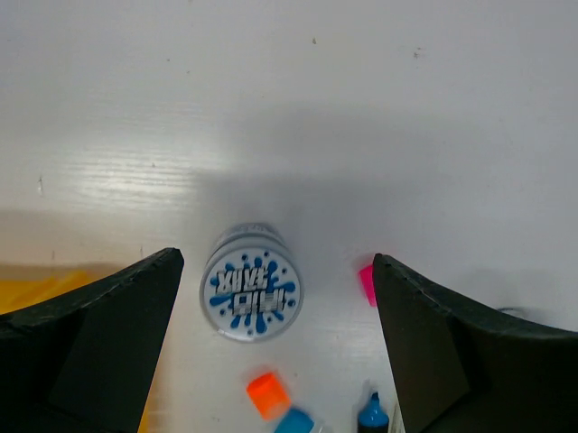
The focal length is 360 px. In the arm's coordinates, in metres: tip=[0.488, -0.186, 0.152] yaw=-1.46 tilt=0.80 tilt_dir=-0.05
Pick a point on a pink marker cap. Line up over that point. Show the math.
Pink marker cap: at (366, 274)
Spot straight below the gripper: (260, 234)
Offset right in the picture ≈ 0.091 m
Offset up in the picture ≈ -0.042 m
Picture right, in the arm's axes = (cos(yaw), sin(yaw)) = (cos(-1.46), sin(-1.46)) = (0.111, -0.994)
Picture up, in the arm's axes = (-sin(yaw), cos(yaw)) = (0.994, 0.111)
Move = offset right · picture right + offset up · picture up = 0.091 · (0.111, -0.994) + (-0.042) · (0.994, 0.111) = (-0.032, -0.095) m
Goal = tip + move = (0.488, -0.186) + (-0.032, -0.095) = (0.456, -0.281) m
Distance to move = √((-0.032)² + (-0.095)²) = 0.100 m
Lined up to begin with (within 0.02 m)? 0.100 ≥ 0.02, so no
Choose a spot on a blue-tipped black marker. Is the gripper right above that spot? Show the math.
Blue-tipped black marker: at (372, 419)
Spot straight below the gripper: (260, 234)
Offset right in the picture ≈ 0.100 m
Offset up in the picture ≈ -0.170 m
Picture right, in the arm's axes = (cos(yaw), sin(yaw)) = (cos(-1.46), sin(-1.46)) = (0.111, -0.994)
Picture up, in the arm's axes = (-sin(yaw), cos(yaw)) = (0.994, 0.111)
Move = offset right · picture right + offset up · picture up = 0.100 · (0.111, -0.994) + (-0.170) · (0.994, 0.111) = (-0.158, -0.118) m
Goal = tip + move = (0.488, -0.186) + (-0.158, -0.118) = (0.330, -0.304) m
Distance to move = √((-0.158)² + (-0.118)²) = 0.197 m
Lined up (within 0.02 m)? 0.197 ≥ 0.02, so no
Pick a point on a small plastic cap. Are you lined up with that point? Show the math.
Small plastic cap: at (265, 391)
Spot straight below the gripper: (260, 234)
Offset right in the picture ≈ 0.009 m
Offset up in the picture ≈ -0.139 m
Picture right, in the arm's axes = (cos(yaw), sin(yaw)) = (cos(-1.46), sin(-1.46)) = (0.111, -0.994)
Picture up, in the arm's axes = (-sin(yaw), cos(yaw)) = (0.994, 0.111)
Move = offset right · picture right + offset up · picture up = 0.009 · (0.111, -0.994) + (-0.139) · (0.994, 0.111) = (-0.137, -0.024) m
Goal = tip + move = (0.488, -0.186) + (-0.137, -0.024) = (0.351, -0.210) m
Distance to move = √((-0.137)² + (-0.024)²) = 0.139 m
Lined up (within 0.02 m)? 0.139 ≥ 0.02, so no
